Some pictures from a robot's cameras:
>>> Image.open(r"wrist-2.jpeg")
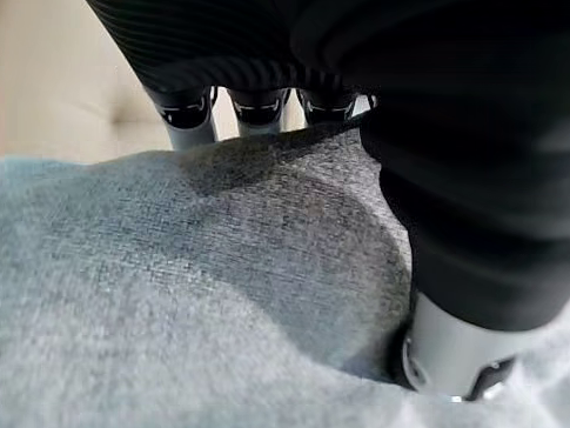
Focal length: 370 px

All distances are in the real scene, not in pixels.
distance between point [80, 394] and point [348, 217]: 0.080 m.
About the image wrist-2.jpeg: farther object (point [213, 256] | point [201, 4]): Point [213, 256].
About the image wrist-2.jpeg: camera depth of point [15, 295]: 0.096 m.
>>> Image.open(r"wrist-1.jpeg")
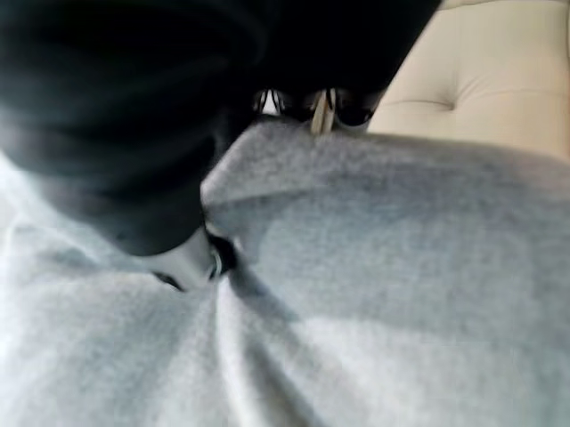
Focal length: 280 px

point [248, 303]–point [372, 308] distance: 0.037 m.
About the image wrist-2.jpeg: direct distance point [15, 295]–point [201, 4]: 0.082 m.
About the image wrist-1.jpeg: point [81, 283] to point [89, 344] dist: 0.024 m.
